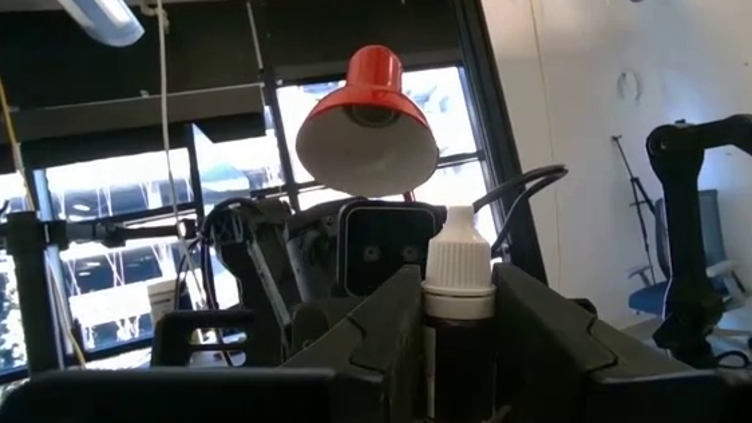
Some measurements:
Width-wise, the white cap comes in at 13 millimetres.
